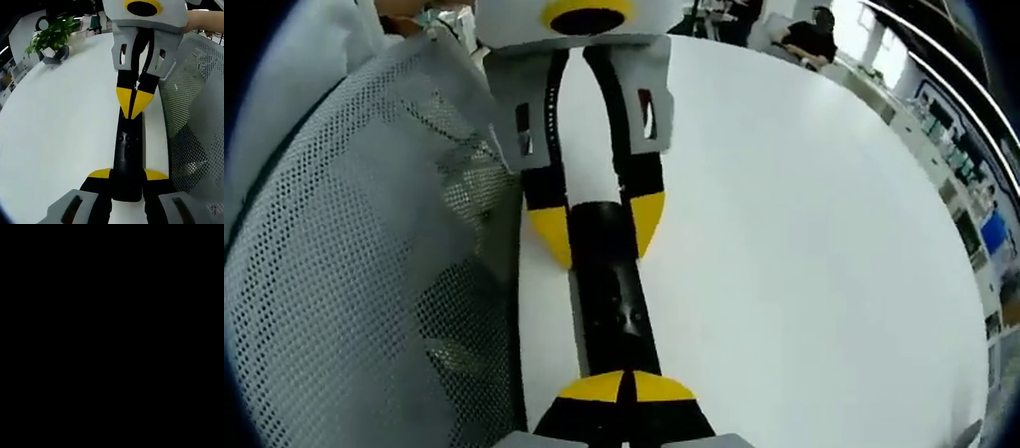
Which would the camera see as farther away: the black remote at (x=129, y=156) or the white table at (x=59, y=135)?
The white table is farther.

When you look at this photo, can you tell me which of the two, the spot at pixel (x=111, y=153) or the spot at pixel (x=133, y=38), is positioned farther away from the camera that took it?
The spot at pixel (x=111, y=153), by depth.

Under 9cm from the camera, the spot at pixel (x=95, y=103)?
no

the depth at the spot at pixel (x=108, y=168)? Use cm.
It's roughly 10.0cm from the lens.

